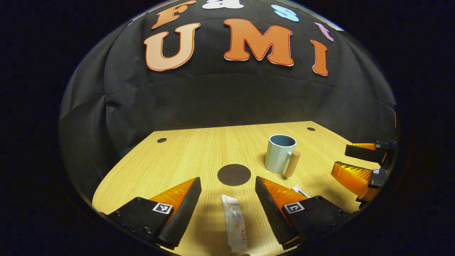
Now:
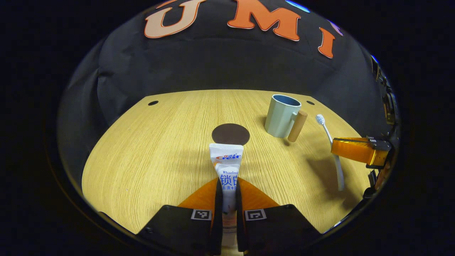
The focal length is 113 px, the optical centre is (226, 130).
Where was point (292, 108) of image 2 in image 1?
[287, 149]
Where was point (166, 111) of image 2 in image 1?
[175, 150]
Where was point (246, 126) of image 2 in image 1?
[248, 165]
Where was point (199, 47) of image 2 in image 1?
[201, 86]
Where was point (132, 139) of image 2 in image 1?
[145, 175]
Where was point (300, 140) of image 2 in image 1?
[298, 172]
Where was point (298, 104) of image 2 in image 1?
[294, 142]
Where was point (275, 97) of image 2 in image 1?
[272, 139]
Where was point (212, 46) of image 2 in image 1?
[213, 85]
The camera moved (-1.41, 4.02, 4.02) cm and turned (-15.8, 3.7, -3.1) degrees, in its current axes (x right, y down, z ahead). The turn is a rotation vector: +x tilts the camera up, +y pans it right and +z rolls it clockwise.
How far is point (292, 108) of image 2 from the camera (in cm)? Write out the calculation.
In image 1: (287, 149)
Lens distortion: too large to triangulate
Depth ≈ 20.2 cm
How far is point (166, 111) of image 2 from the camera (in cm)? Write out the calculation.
In image 1: (175, 150)
Lens distortion: too large to triangulate
Depth ≈ 35.2 cm
